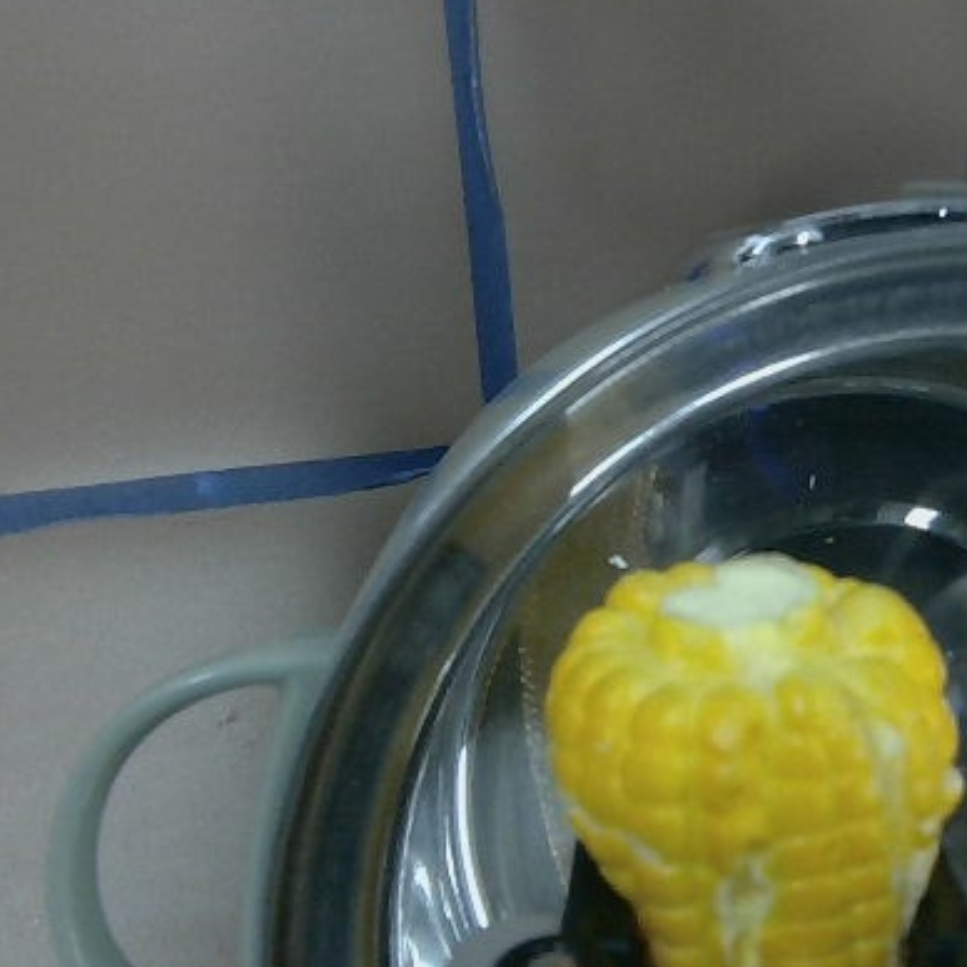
Tell me the up/down offset of the corn near column 753, row 773 relative to the end effector's line of sight in the wrist image.
Options: 2.6 cm up | 2.6 cm down

2.6 cm up

